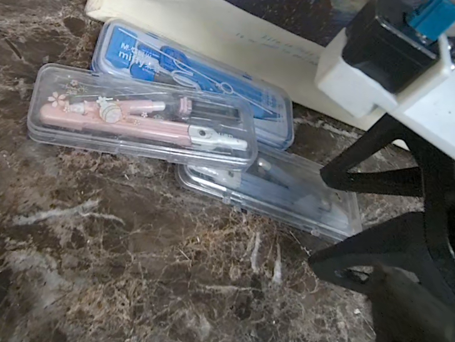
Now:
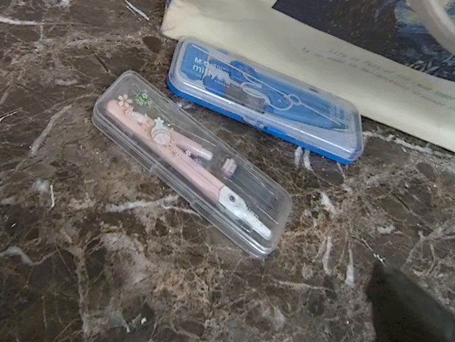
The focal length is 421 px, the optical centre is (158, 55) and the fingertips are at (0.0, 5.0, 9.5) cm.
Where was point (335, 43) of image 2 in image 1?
[270, 29]
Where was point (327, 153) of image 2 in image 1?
[259, 141]
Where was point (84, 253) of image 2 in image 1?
out of view
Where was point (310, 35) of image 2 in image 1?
[245, 20]
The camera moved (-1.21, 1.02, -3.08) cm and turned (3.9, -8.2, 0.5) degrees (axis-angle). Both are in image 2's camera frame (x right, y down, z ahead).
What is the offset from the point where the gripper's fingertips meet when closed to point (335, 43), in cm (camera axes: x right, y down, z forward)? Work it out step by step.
Same point in image 1: (270, 29)
Lens distortion: small, but non-square pixels can throw off triangulation
Depth by eye: about 32.0 cm
Right of the camera = (x - centre x) * depth / focal length = (335 - 158) * 32.0 / 421 = 13.5 cm
Down from the camera = (y - centre y) * depth / focal length = (43 - 55) * 32.0 / 421 = -0.9 cm
Offset = (right, down, depth) - fingertips = (13.5, -0.9, 32.0) - (0.0, 5.0, 9.5) = (13.5, -5.9, 22.5) cm
Would the fingertips close on that exact spot? no
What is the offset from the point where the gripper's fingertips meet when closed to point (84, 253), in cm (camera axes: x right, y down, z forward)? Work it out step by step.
Same point in image 1: out of view, so can't triangulate
Depth by eye: about 23.1 cm
Right of the camera: about -4.0 cm
Down from the camera: about 10.2 cm
Offset = (right, down, depth) - fingertips = (-4.0, 10.2, 23.1) - (0.0, 5.0, 9.5) = (-4.0, 5.2, 13.6) cm
Would the fingertips close on that exact spot? no
